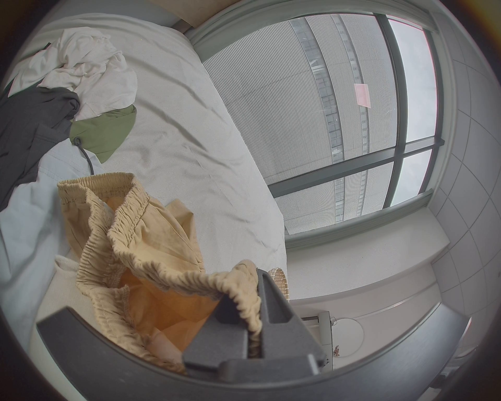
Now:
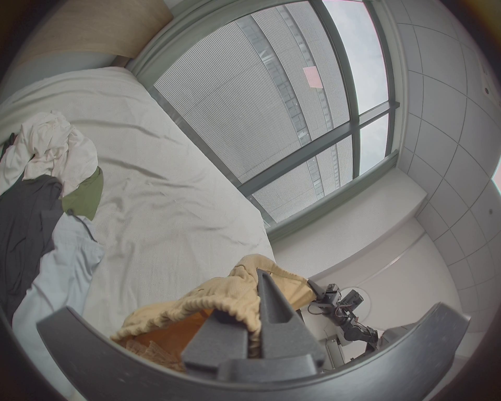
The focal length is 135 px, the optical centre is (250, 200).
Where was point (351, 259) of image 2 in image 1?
[359, 290]
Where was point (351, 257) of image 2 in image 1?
[360, 289]
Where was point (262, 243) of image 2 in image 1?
[280, 249]
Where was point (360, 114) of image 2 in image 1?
[407, 142]
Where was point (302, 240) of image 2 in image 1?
[316, 257]
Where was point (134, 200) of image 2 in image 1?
[164, 158]
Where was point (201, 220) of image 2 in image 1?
[231, 207]
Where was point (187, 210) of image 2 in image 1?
[220, 191]
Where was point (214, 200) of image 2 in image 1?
[247, 190]
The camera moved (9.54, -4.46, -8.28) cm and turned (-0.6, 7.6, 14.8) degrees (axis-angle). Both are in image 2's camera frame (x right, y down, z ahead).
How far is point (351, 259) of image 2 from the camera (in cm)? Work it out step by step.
Same point in image 1: (359, 290)
Lens distortion: too large to triangulate
Depth: about 170.6 cm
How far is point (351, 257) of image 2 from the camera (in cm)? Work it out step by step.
Same point in image 1: (360, 289)
Lens distortion: too large to triangulate
Depth: about 165.2 cm
